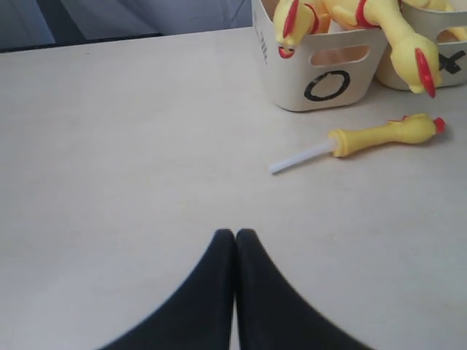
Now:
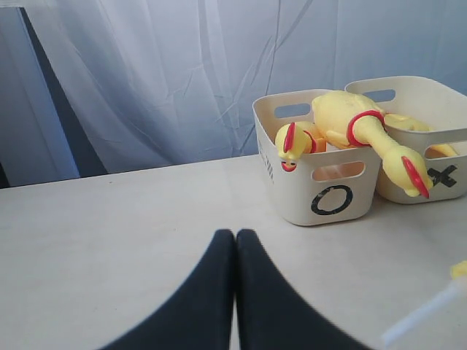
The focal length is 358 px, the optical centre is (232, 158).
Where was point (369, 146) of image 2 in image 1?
[379, 27]
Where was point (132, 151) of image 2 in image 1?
[111, 15]
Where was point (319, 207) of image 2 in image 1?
[312, 93]
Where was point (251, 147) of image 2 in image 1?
[244, 17]
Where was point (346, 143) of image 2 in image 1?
[354, 23]
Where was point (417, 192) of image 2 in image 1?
[423, 89]
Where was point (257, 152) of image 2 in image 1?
[250, 23]
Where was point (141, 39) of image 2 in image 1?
out of view
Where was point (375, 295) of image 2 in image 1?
[357, 182]
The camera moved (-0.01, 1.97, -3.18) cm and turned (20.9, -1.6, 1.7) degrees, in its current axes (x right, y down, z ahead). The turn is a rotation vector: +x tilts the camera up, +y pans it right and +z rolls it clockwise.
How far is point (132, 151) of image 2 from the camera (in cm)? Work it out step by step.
Match in image 1: (111, 15)
Lens distortion: small
Corrected for the turn = (111, 15) rotated by (-20.9, 1.6, -1.7) degrees = (128, 156)
Parallax in y = 156 - 151 = 5 px, too small to triangulate
Depth by eye ~ 105.1 cm
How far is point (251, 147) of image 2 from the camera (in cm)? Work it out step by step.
Match in image 1: (244, 17)
Lens distortion: small
Corrected for the turn = (244, 17) rotated by (-20.9, 1.6, -1.7) degrees = (251, 154)
Parallax in y = 154 - 147 = 7 px, too small to triangulate
Depth by eye ~ 97.4 cm
